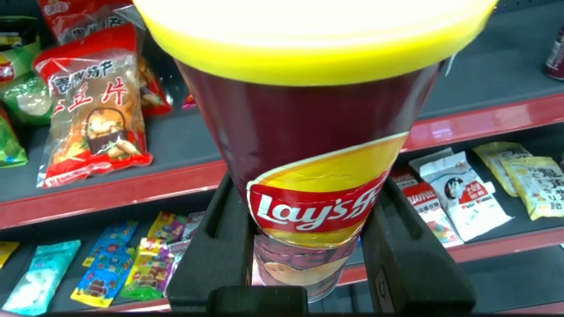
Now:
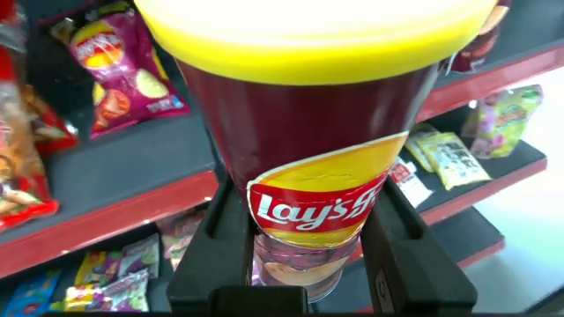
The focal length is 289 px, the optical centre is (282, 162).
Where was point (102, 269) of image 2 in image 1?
[170, 229]
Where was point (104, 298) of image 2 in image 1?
[168, 254]
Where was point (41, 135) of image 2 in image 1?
[146, 100]
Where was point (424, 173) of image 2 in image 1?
[505, 196]
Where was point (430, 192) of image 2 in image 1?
[508, 218]
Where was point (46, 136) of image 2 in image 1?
[149, 102]
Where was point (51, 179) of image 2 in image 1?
[148, 136]
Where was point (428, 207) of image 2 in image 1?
[501, 235]
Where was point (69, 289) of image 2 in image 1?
[142, 239]
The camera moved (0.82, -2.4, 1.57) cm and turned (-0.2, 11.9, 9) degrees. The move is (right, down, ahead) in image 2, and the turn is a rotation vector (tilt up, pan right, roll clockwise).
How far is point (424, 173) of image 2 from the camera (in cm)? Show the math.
Match in image 1: (505, 196)
Lens distortion: small
Without the rotation = (505, 196) rotated by (0.2, -11.9, -9) degrees = (424, 164)
Shift in y = 164 − 173 = -9 px, too small to triangulate
Depth ≈ 82.2 cm
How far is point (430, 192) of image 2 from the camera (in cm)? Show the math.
Match in image 1: (508, 218)
Lens distortion: small
Without the rotation = (508, 218) rotated by (0.2, -11.9, -9) degrees = (429, 183)
Shift in y = 183 − 192 = -9 px, too small to triangulate
Depth ≈ 77.9 cm
